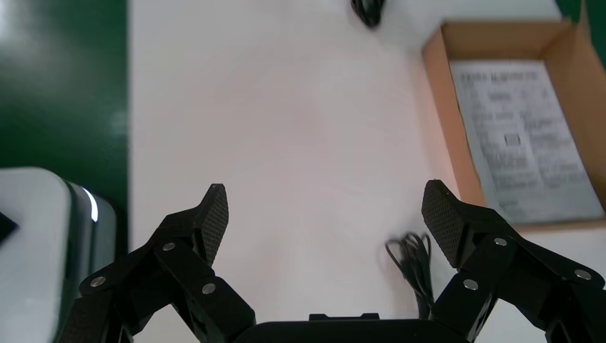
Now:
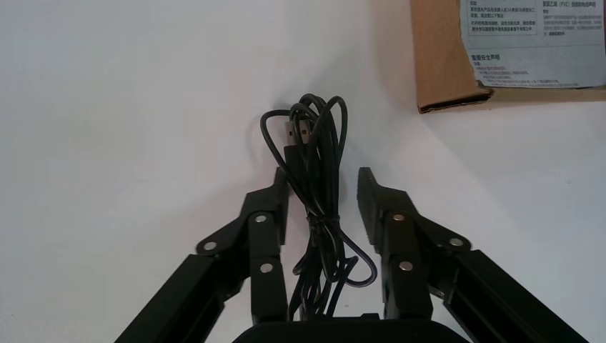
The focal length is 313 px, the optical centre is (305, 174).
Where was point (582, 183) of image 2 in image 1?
hidden
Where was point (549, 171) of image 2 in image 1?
hidden
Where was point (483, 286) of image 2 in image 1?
on the gripper
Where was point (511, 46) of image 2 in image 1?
[523, 196]
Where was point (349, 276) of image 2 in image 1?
hidden
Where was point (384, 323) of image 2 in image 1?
on the gripper
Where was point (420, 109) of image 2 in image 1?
hidden
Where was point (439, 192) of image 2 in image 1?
hidden
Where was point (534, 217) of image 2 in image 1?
hidden
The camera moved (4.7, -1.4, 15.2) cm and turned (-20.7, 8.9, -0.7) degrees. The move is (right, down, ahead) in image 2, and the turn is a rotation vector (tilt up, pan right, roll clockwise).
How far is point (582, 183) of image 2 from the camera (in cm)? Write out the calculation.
Match in image 1: hidden, so can't triangulate
Depth by eye ≈ 25.1 cm
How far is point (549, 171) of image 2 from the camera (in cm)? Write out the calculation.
Match in image 1: hidden, so can't triangulate
Depth by eye ≈ 24.0 cm
